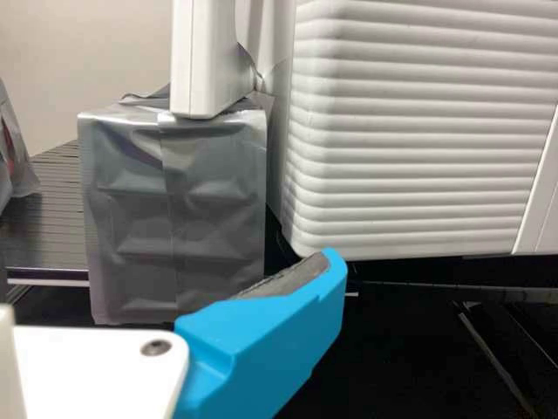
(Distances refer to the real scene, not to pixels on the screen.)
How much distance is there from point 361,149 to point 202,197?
0.08 metres

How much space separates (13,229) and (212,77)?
27.3 centimetres

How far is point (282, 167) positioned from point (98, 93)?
846 millimetres

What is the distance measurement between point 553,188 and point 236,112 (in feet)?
0.54

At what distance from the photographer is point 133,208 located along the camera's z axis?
0.20 meters

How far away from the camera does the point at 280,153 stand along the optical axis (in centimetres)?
22.1

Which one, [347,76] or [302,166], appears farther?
[302,166]

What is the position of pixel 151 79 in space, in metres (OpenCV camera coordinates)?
(-0.293, -0.300, 0.882)

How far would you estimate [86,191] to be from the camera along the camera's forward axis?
194 mm

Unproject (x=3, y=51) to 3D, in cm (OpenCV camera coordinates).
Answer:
(-63.0, -36.6, 88.1)

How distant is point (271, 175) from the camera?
0.803 ft

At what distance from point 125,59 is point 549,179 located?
89.3 centimetres

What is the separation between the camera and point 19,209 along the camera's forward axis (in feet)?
1.24

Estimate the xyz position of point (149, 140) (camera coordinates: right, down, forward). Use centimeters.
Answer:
(-6.1, -3.3, 18.2)

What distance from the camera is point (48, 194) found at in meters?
0.41

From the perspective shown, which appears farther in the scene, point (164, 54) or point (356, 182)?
point (164, 54)

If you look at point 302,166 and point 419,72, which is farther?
point 302,166

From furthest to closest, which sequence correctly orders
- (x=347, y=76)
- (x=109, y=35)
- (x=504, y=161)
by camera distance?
(x=109, y=35), (x=504, y=161), (x=347, y=76)

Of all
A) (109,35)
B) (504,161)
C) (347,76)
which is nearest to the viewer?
(347,76)

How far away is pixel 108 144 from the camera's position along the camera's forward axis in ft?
0.60

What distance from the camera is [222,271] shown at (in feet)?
0.71

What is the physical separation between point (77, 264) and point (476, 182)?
0.887 ft

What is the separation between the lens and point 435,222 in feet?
0.65
